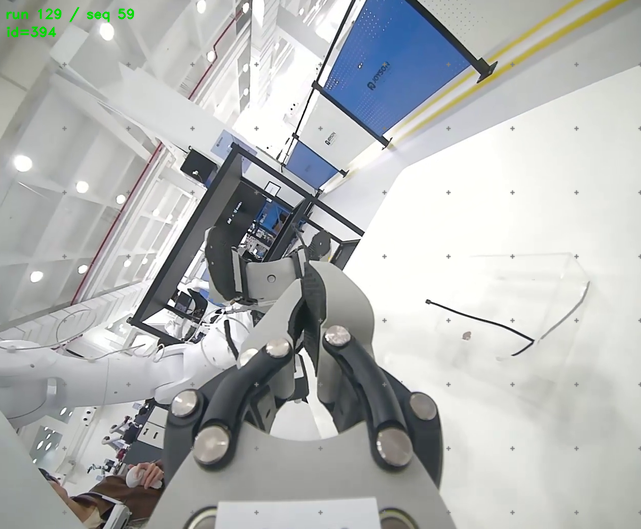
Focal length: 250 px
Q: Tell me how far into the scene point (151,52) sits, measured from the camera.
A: The camera is separated from point (151,52) by 3160 mm.
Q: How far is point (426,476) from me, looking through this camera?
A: Point (426,476) sits 52 mm from the camera.
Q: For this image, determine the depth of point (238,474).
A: Along the camera's viewing axis, point (238,474) is 51 mm out.
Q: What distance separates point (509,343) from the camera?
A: The depth of point (509,343) is 238 mm.
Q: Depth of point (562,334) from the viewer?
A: Point (562,334) has a depth from the camera of 205 mm.
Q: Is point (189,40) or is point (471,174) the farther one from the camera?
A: Of the pair point (189,40) and point (471,174), the one farther out is point (189,40).
